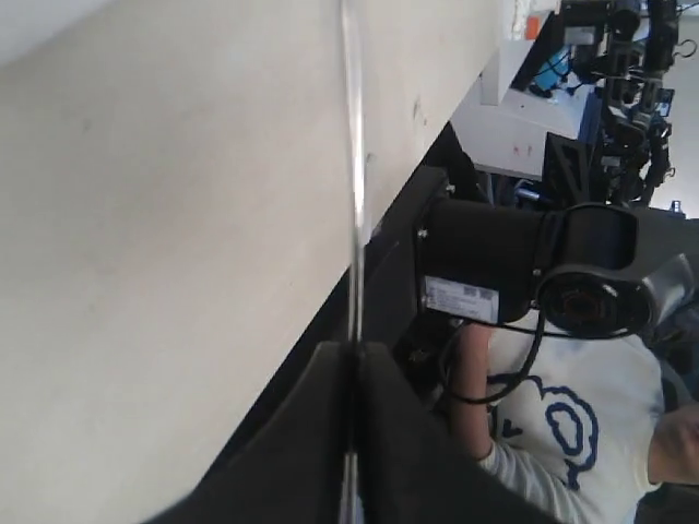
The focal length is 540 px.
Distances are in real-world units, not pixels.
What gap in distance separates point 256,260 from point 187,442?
3.38 inches

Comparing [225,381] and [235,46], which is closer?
[235,46]

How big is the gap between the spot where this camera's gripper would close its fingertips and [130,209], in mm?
111

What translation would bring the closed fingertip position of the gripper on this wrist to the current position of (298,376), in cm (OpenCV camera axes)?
(-3.1, 5.1, 20.1)

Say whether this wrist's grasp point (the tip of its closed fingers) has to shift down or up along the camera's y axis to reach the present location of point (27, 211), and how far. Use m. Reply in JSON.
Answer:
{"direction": "up", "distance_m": 0.039}

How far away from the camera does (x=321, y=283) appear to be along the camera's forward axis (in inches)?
12.97

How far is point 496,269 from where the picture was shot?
404 mm

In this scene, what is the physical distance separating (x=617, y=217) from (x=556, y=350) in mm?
881

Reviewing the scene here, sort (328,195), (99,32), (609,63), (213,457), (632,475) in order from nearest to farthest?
(99,32) → (213,457) → (328,195) → (632,475) → (609,63)

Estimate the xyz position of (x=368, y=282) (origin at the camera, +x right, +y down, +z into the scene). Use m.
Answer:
(0.014, 0.031, 0.369)

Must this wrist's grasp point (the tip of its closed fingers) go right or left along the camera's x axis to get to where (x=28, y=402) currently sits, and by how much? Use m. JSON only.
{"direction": "left", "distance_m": 0.098}

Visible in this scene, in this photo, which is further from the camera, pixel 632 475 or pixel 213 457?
pixel 632 475

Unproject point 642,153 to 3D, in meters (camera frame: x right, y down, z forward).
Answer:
(0.972, -0.277, 1.790)

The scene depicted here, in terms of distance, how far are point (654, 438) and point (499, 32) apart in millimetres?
937

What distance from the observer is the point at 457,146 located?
1.069 meters

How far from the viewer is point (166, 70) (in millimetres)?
195

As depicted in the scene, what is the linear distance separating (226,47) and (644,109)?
129.8 cm

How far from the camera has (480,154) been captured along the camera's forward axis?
156.4 centimetres

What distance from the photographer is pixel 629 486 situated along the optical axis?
1119 millimetres

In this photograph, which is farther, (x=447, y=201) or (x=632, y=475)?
(x=632, y=475)

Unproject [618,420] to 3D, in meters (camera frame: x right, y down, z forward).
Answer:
(0.572, 0.388, 1.147)

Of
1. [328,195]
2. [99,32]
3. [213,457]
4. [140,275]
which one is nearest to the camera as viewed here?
[99,32]

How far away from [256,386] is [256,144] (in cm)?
12.4

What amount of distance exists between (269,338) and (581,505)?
108.1 centimetres

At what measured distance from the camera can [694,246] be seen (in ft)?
1.197

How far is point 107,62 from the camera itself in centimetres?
17.2

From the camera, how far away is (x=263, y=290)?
0.894 feet
